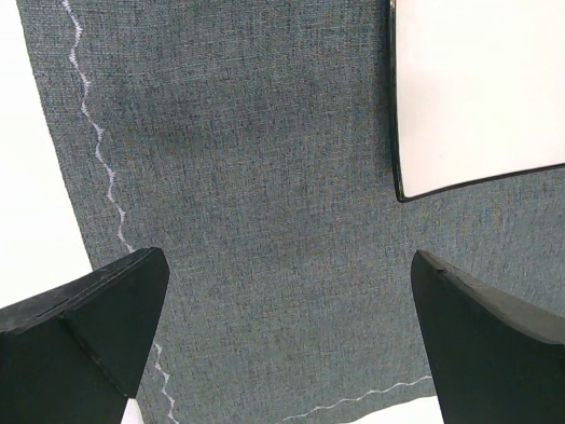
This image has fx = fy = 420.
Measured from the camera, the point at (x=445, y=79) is twenty-one centimetres away.
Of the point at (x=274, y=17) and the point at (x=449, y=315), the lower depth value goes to the point at (x=449, y=315).
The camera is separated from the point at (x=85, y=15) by eighteen centimetres.
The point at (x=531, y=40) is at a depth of twenty-one centimetres.
